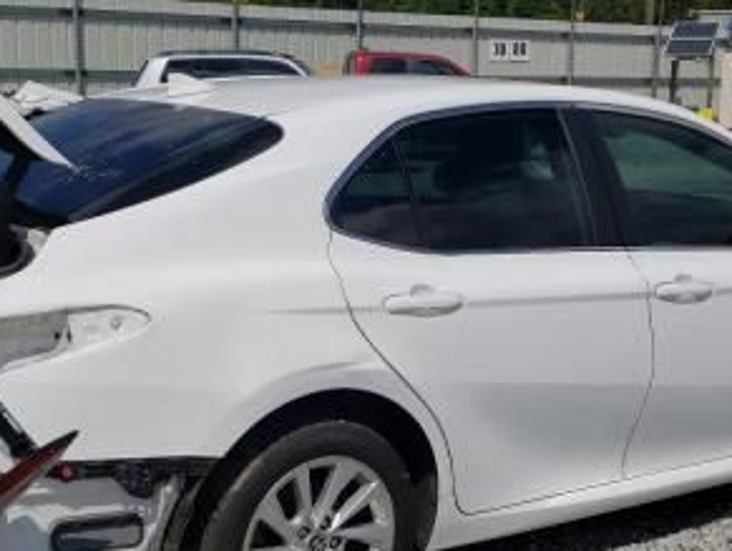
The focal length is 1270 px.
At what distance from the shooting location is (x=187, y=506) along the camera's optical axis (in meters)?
3.26

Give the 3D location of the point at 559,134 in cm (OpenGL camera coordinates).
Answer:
(63, 45, -419)

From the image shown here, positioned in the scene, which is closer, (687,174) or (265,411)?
(265,411)

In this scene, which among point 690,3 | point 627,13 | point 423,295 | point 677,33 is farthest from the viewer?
point 690,3

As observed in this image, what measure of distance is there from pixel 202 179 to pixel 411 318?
27.3 inches

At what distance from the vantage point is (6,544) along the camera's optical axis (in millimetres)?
3039

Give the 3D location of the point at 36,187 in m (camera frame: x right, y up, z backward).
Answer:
(-0.92, 0.24, -3.58)

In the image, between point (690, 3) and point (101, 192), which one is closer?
point (101, 192)

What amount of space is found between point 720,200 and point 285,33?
19.3m

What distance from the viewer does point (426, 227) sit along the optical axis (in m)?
3.76

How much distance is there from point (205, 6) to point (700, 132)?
18441mm

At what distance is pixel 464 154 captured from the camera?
13.0ft

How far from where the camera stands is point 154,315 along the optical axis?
317cm

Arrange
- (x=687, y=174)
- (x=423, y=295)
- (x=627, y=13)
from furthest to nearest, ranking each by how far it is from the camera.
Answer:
1. (x=627, y=13)
2. (x=687, y=174)
3. (x=423, y=295)

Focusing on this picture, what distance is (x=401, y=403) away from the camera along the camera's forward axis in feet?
11.7

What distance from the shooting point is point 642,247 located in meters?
4.21

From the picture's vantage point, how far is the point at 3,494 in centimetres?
298

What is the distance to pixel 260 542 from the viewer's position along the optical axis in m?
3.40

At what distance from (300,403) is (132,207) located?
685mm

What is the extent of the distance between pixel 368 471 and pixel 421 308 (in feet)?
1.59

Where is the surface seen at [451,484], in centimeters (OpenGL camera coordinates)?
(25, -62, -376)

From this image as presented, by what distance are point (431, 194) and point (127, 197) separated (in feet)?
3.06

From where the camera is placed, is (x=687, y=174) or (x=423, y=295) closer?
(x=423, y=295)
